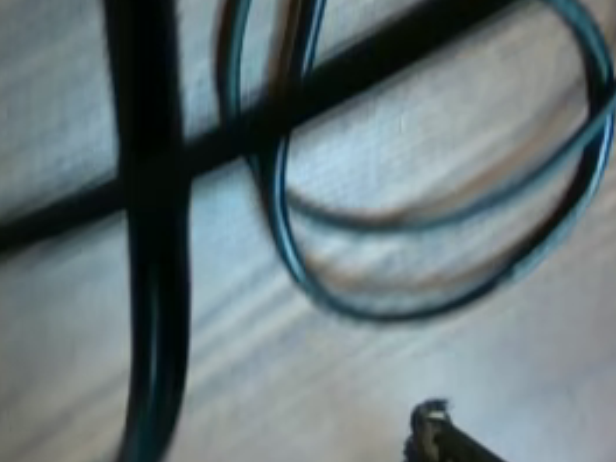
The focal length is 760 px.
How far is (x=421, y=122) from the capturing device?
0.623 feet

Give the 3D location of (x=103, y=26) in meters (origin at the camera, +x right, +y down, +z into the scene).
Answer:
(-0.041, -0.041, 0.147)

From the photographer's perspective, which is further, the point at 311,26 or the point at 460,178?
the point at 460,178

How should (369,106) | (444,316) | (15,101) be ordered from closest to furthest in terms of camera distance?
(15,101) → (369,106) → (444,316)

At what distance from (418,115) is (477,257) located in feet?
0.179

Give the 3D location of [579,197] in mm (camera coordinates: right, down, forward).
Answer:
(72, -10, 221)

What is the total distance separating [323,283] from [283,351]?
0.083ft

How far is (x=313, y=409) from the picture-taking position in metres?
0.243

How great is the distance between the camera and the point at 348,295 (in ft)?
0.715

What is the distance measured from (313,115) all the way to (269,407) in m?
0.099

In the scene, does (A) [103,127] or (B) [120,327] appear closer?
(A) [103,127]

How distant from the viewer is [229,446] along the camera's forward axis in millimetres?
241

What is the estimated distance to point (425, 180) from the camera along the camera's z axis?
201mm

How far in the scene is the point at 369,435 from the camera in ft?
0.853

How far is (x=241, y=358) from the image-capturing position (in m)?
0.219

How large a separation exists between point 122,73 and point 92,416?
107 mm

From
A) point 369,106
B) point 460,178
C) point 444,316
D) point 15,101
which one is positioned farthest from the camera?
point 444,316

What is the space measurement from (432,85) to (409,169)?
0.076ft

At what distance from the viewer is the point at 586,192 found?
220 mm

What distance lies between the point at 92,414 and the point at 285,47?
0.118 meters

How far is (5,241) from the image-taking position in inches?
6.67

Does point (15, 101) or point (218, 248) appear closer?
point (15, 101)

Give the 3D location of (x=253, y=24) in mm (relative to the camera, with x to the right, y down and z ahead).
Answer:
(-12, -44, 159)
